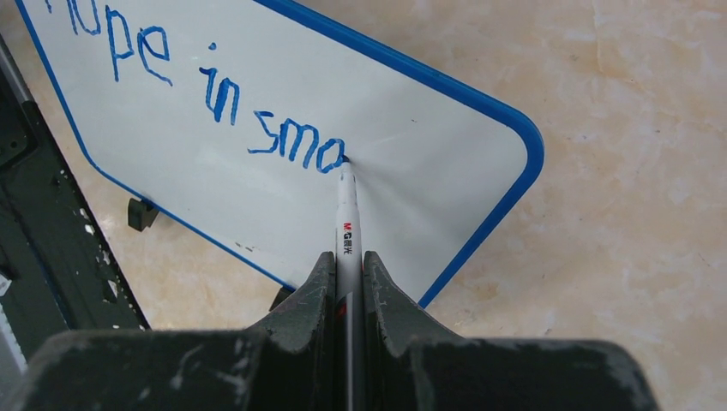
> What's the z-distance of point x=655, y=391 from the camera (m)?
0.282 m
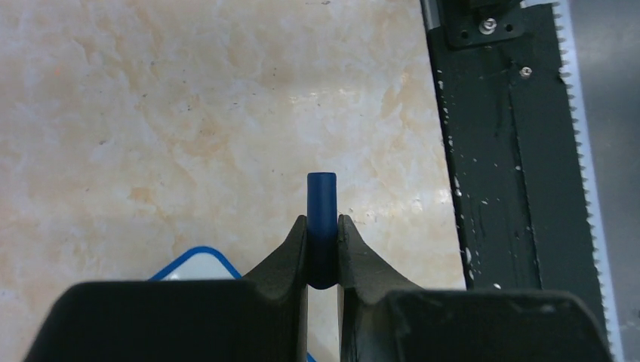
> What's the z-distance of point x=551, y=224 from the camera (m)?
0.294 m
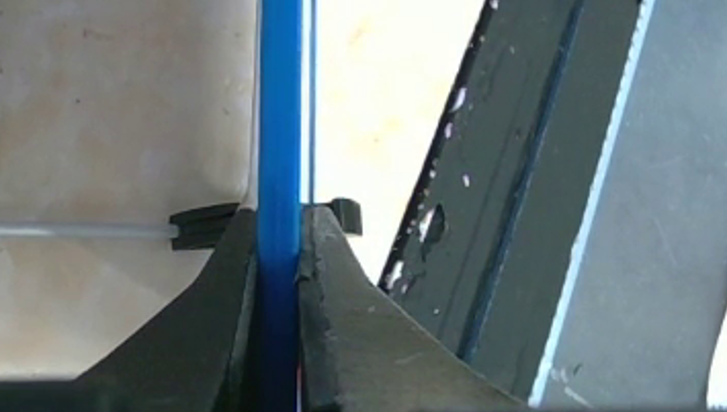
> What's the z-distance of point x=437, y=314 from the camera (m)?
0.424 m
